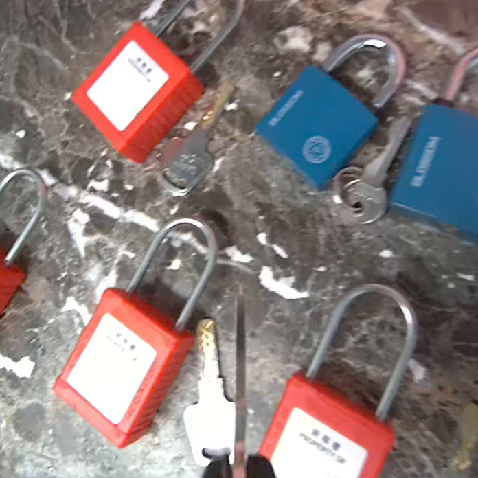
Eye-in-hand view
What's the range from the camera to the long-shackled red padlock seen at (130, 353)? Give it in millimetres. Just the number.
183
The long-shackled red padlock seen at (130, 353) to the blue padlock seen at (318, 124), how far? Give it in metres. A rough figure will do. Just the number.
0.11
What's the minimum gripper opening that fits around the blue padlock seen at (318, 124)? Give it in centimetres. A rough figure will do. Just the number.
4
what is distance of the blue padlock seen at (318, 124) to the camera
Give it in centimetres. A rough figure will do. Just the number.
18
